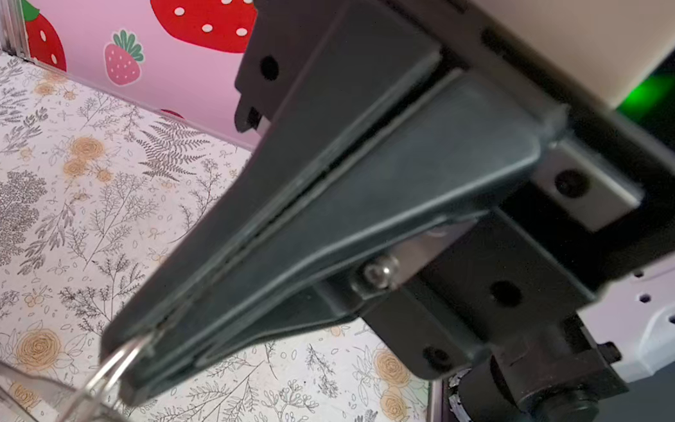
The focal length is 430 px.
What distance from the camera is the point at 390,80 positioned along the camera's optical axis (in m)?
0.09

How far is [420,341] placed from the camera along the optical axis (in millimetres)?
129

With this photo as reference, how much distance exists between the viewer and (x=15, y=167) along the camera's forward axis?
0.46m

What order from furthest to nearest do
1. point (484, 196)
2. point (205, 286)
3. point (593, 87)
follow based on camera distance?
point (593, 87) > point (484, 196) > point (205, 286)

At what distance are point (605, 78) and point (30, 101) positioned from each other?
26.09 inches

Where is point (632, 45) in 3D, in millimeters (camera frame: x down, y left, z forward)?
(-28, -52, 104)

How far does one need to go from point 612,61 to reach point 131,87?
710 millimetres

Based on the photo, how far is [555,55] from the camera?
11.0 centimetres

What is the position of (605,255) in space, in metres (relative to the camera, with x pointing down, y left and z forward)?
(0.010, -0.053, 0.111)

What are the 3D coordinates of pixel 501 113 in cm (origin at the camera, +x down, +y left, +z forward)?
(-1.5, -2.7, 9.0)

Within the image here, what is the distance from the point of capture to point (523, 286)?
0.12 m

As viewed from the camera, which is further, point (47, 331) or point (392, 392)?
point (392, 392)

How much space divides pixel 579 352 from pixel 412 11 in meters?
0.34

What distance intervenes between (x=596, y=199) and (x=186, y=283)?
0.280ft

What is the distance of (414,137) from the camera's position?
3.31 inches

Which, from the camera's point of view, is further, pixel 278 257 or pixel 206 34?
pixel 206 34

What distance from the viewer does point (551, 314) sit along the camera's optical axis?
0.12m

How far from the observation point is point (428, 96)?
8.8 cm

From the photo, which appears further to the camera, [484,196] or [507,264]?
[507,264]

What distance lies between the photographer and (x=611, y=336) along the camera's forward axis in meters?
0.36

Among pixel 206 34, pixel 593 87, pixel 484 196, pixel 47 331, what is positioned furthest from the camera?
pixel 206 34

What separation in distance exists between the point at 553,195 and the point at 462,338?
0.128 ft

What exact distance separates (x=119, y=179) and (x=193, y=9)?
0.811 ft
